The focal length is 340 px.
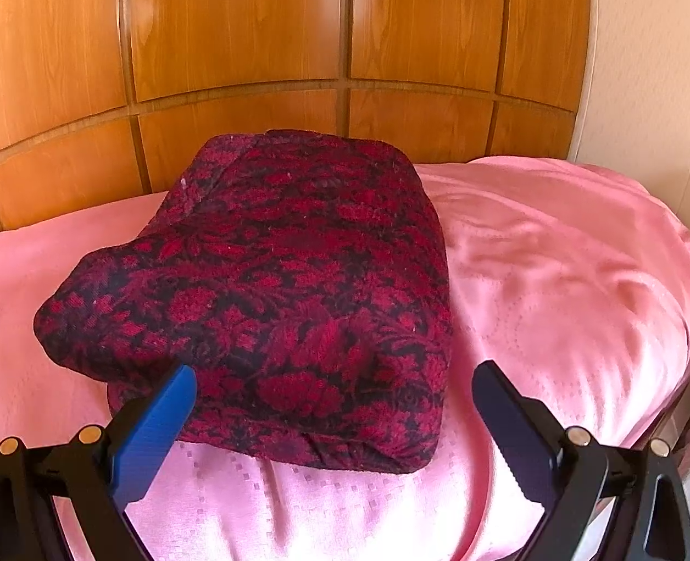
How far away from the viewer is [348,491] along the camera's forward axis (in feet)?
0.538

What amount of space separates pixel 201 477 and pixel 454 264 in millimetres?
297

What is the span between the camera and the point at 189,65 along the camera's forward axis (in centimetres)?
45.5

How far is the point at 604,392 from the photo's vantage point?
0.701 ft

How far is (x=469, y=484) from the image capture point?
168mm

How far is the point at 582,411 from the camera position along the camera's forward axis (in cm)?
20.2

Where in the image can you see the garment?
(278, 288)

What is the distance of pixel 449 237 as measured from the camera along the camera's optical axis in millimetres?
388

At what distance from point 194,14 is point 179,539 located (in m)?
0.671

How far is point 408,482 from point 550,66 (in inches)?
41.50

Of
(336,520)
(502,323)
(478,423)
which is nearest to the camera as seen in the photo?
(336,520)

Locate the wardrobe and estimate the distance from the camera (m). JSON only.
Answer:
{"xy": [234, 14], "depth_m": 0.426}

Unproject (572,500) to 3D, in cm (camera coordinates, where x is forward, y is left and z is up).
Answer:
(4.7, -4.8, -4.6)

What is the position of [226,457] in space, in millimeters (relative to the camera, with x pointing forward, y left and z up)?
(173, 70, -106)

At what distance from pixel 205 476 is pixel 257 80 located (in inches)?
23.68

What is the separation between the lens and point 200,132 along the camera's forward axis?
1.764ft

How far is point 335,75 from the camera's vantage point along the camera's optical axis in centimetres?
56.6

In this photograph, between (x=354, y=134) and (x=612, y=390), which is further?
(x=354, y=134)

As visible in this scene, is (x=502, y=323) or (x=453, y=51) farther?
(x=453, y=51)

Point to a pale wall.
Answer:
(662, 68)

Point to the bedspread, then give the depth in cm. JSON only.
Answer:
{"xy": [580, 277], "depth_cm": 33.9}
